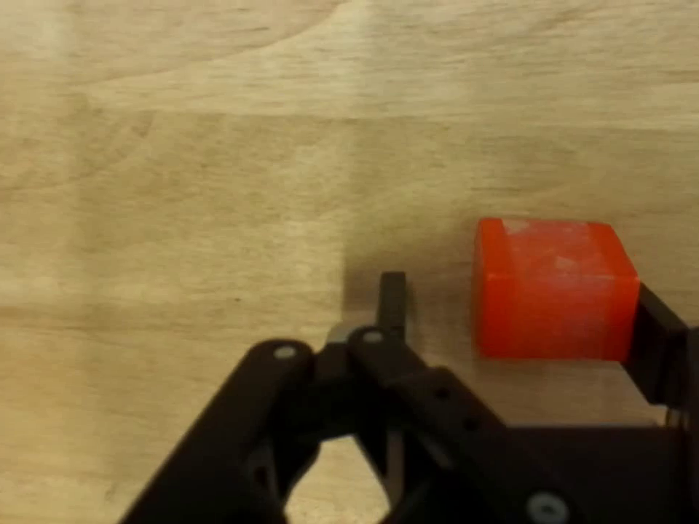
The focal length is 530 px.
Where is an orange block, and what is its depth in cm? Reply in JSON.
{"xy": [556, 292], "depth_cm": 13.6}
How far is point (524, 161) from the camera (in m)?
0.16
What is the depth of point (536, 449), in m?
0.09
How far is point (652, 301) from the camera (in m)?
0.14
